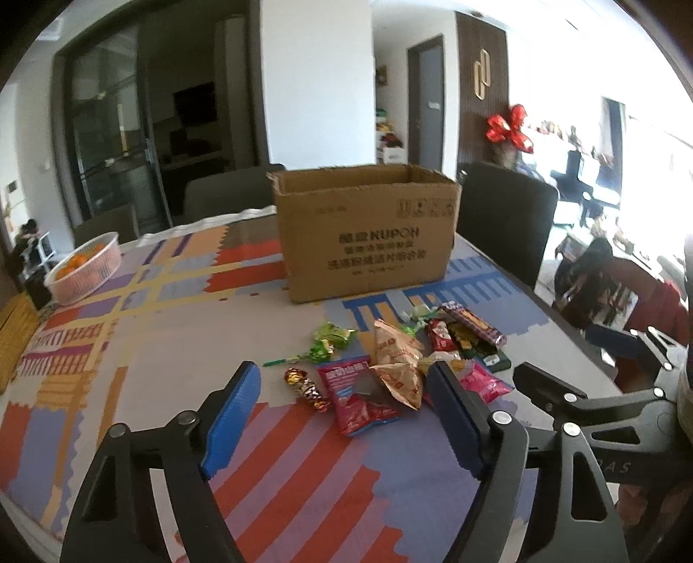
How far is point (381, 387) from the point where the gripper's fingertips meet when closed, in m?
0.122

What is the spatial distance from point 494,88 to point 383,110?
212.4 centimetres

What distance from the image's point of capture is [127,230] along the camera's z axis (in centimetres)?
66.2

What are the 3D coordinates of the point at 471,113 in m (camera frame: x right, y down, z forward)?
(1.246, -1.755, 1.919)

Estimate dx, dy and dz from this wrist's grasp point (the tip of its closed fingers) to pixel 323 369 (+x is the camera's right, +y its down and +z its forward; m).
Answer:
(-0.019, 0.039, 0.125)

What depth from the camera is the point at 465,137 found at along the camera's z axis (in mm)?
2079

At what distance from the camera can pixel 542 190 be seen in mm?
572

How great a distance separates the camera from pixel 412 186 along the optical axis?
285 mm

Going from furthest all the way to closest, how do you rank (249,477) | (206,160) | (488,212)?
1. (206,160)
2. (488,212)
3. (249,477)

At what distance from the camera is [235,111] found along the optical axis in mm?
1215

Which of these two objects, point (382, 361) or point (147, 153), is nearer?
point (382, 361)

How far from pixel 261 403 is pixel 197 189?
2.628 ft

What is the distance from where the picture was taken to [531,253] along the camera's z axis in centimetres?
63.0

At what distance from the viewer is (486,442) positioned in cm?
6.3

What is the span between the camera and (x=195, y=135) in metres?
2.644

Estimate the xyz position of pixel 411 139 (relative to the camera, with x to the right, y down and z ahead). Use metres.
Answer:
(0.929, -2.113, 3.096)

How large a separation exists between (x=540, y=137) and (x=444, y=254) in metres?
3.289

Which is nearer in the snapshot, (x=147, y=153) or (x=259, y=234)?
(x=259, y=234)

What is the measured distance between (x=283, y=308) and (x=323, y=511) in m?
0.256

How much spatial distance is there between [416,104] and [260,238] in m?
3.519

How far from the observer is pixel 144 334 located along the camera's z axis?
0.311 metres

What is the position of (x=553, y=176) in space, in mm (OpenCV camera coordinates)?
(2928, -1655, 2572)

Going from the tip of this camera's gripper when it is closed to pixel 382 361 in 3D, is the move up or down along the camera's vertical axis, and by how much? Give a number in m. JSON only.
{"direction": "down", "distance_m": 0.025}

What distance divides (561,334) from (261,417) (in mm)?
392

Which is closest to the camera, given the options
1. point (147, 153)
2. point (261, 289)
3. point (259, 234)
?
point (261, 289)

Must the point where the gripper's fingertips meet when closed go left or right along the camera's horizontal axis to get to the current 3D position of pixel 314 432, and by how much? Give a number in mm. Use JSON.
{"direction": "left", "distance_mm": 25}

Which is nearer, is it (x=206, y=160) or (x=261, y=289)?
(x=261, y=289)
